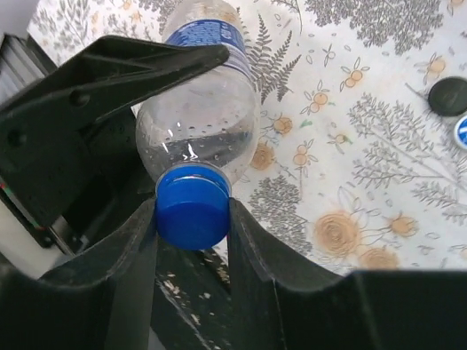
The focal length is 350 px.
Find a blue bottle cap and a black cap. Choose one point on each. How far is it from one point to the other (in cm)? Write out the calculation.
Blue bottle cap: at (192, 191), depth ≈ 13.8 cm
Black cap: at (452, 95), depth ≈ 26.4 cm
Offset across the image ≈ 20.7 cm
Depth offset = 26.4 − 13.8 = 12.6 cm
Distance = √(offset across the image² + depth offset²) = √(20.7² + 12.6²) = 24.2 cm
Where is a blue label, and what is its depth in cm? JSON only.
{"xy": [203, 31], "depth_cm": 23.4}
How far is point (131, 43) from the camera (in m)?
0.202
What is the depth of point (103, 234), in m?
0.189
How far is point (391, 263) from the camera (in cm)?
29.4
